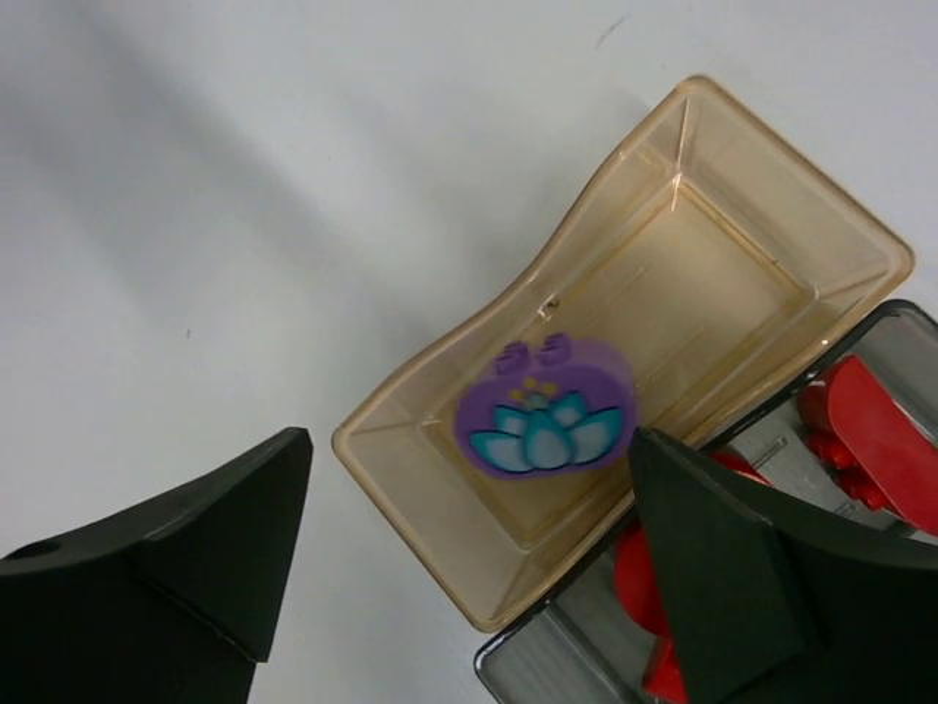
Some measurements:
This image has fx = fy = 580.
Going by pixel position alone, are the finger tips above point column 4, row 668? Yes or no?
Yes.

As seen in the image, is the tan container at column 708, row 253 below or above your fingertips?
Above.

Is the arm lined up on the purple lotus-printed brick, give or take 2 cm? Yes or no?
No.

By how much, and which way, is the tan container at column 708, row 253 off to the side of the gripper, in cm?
right 9.2

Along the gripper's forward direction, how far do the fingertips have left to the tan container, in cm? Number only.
9.3

